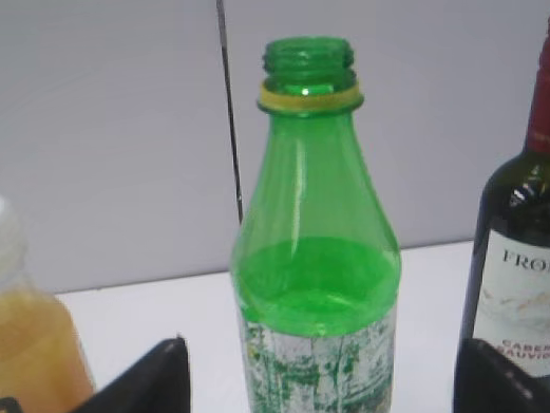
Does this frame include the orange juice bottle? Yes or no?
Yes
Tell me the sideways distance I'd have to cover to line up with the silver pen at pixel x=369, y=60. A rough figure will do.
Silver pen not visible
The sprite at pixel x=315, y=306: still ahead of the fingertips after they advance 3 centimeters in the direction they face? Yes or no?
Yes
